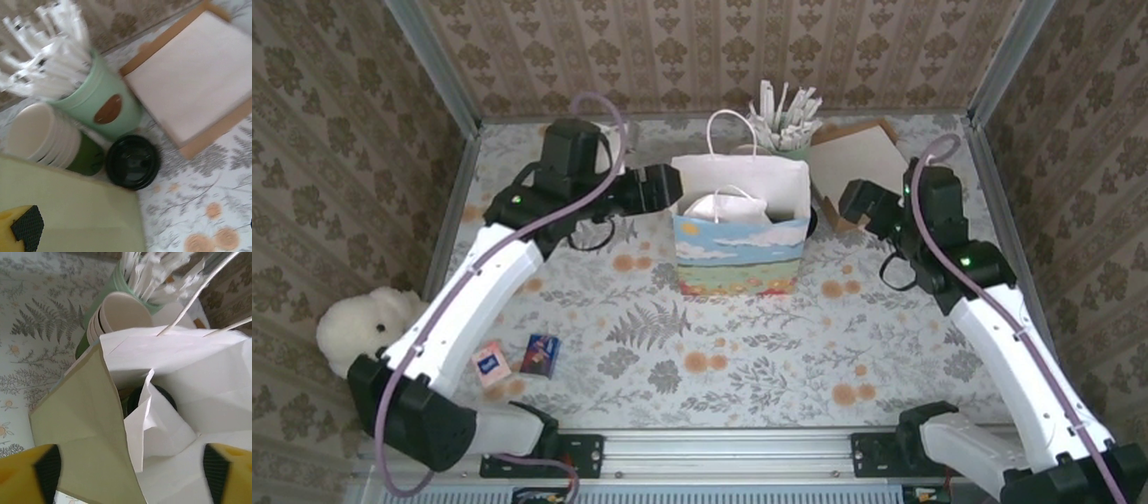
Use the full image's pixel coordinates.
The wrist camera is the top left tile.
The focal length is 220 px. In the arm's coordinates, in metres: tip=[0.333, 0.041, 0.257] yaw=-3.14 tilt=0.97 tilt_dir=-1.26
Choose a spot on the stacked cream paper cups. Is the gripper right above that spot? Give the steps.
Stacked cream paper cups: pixel (36, 132)
Spot straight below the gripper: (220, 230)
Offset right in the image ≈ -0.198 m
Offset up in the image ≈ 0.121 m
Image right, in the arm's axes = (cos(yaw), sin(yaw)) = (cos(-3.14), sin(-3.14)) = (-1.000, -0.002)
Image up, in the arm's axes = (-sin(yaw), cos(yaw)) = (0.002, -1.000)
Move = offset right × image right + offset up × image up = -0.198 × (-1.000, -0.002) + 0.121 × (0.002, -1.000) = (0.198, -0.121) m
Goal = tip + move = (0.333, 0.041) + (0.198, -0.121) = (0.531, -0.080) m
Distance to move = √(0.198² + (-0.121)²) = 0.232 m
Lined up (within 0.02 m)? 0.232 ≥ 0.02, so no
